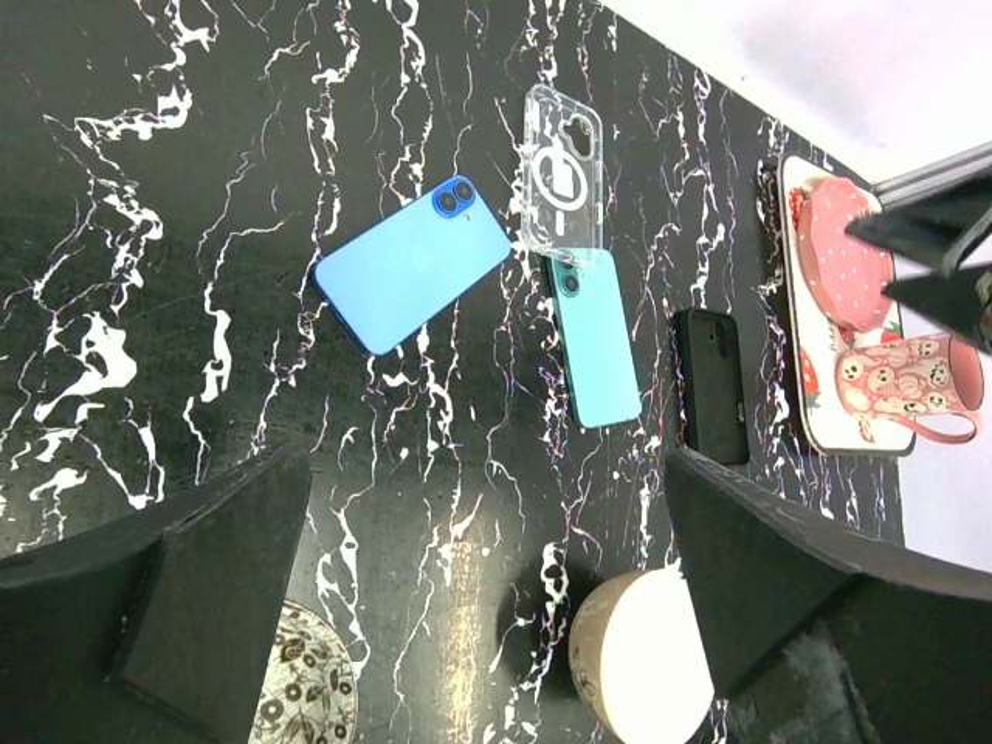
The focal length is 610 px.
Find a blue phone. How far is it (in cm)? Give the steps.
Pixel: (408, 267)
Edge pixels: (383, 221), (447, 306)
Apparent size = √((447 - 383)² + (306 - 221)²) = 106 px
Physical size ≈ 7.1 cm
Distance = focal length · physical size / apparent size = 610 · 7.1 / 106 = 40.9 cm
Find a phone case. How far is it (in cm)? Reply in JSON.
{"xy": [563, 130], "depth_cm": 51.8}
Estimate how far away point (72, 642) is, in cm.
6.3
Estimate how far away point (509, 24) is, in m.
0.502
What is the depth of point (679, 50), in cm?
63.3
